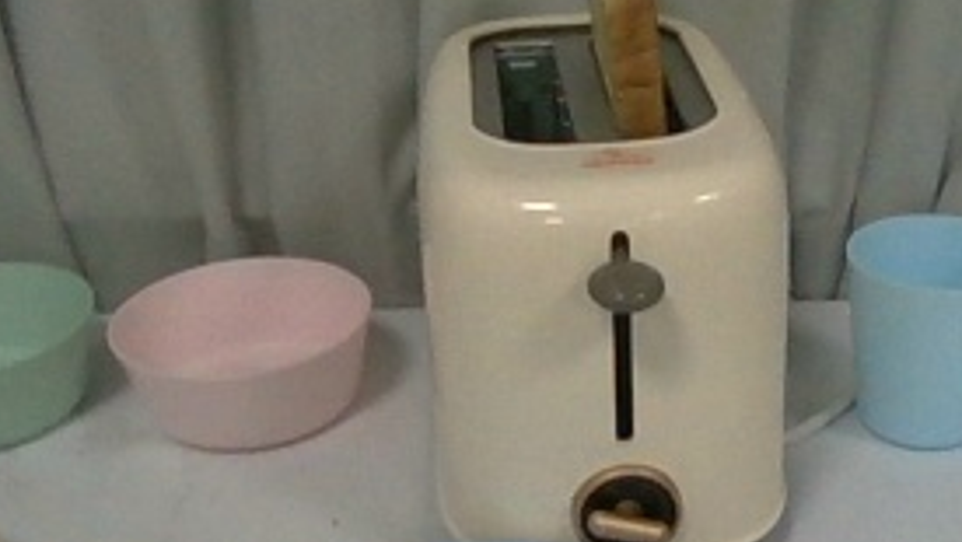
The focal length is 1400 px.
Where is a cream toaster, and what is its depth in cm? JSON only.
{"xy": [610, 274], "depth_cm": 44.5}
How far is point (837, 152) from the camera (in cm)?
67.4
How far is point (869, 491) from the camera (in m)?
0.58
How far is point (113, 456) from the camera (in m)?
0.62
